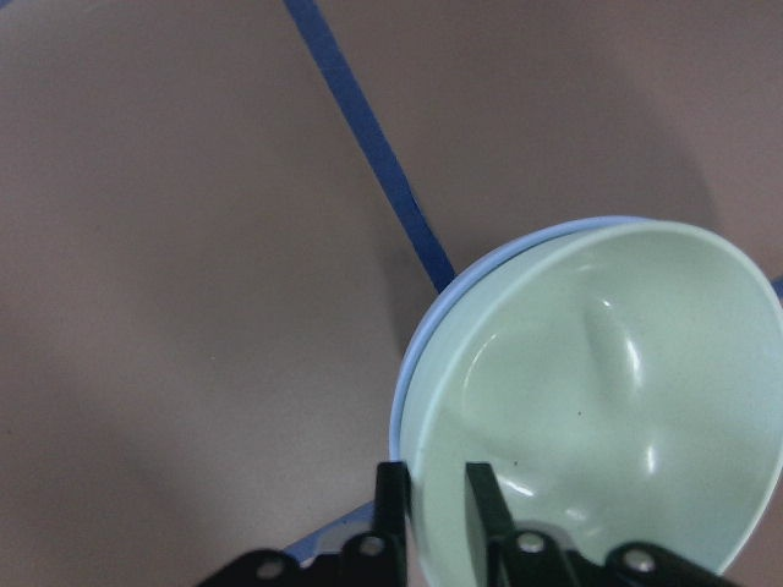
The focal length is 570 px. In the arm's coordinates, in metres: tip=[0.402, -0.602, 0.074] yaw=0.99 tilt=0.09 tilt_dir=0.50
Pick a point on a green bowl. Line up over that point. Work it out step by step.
Green bowl: at (607, 367)
Spot straight below the gripper: (435, 498)
Gap right in the picture: about 0.075 m
Gap up in the picture: about 0.019 m
Picture right, in the arm's axes = (cos(yaw), sin(yaw)) = (cos(0.99), sin(0.99)) = (0.549, 0.836)
Picture up, in the arm's axes = (-sin(yaw), cos(yaw)) = (-0.836, 0.549)
Move = gap right * picture right + gap up * picture up = 0.075 * (0.549, 0.836) + 0.019 * (-0.836, 0.549) = (0.025, 0.073) m
New position = tip + move = (0.402, -0.602) + (0.025, 0.073) = (0.427, -0.529) m
Distance to move = sqrt(0.025^2 + 0.073^2) = 0.077 m
Lined up before the move (within 0.02 m)? 0.077 >= 0.02, so no
